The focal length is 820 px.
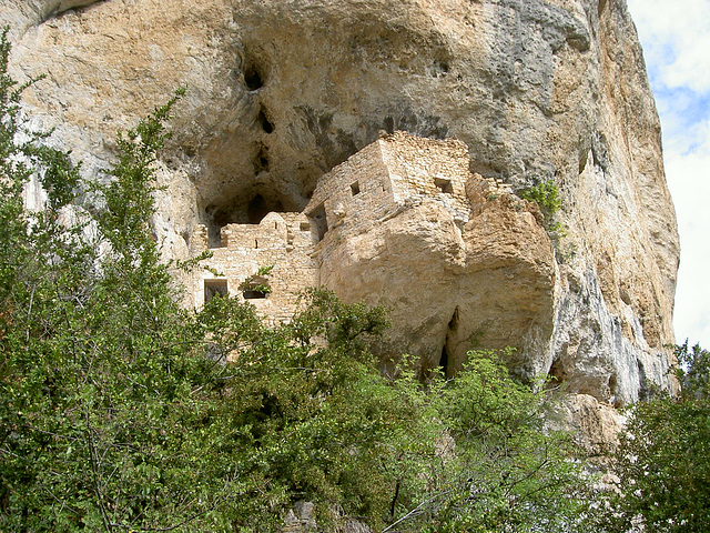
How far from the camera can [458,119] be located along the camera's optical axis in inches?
598

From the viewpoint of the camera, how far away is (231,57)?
1488 cm

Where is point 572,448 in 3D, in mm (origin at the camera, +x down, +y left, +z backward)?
(2698, -3242, -12148)

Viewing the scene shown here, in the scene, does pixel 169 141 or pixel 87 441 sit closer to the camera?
pixel 87 441

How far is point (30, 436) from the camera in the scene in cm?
668

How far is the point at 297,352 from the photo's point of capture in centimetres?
931

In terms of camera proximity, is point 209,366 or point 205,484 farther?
point 209,366

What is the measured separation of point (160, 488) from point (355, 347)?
510cm

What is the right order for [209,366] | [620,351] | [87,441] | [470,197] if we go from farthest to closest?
1. [620,351]
2. [470,197]
3. [209,366]
4. [87,441]

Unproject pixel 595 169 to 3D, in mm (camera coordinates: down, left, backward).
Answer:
(-2193, -5426, -18453)

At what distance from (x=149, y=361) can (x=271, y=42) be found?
8.97 m

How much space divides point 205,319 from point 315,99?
303 inches

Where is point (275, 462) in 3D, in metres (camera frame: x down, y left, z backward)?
(2.00, 0.81, -8.36)

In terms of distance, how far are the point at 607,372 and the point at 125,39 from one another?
10.9 m

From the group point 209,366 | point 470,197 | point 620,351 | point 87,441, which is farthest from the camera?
point 620,351

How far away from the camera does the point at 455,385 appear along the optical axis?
12.9 m

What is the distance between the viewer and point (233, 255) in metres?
14.5

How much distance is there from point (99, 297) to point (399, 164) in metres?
7.02

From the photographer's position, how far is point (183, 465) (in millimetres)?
6949

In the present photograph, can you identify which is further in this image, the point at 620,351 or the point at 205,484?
the point at 620,351

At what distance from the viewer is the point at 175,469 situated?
673 cm

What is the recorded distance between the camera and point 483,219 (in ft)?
43.5

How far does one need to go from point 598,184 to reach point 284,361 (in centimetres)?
1176
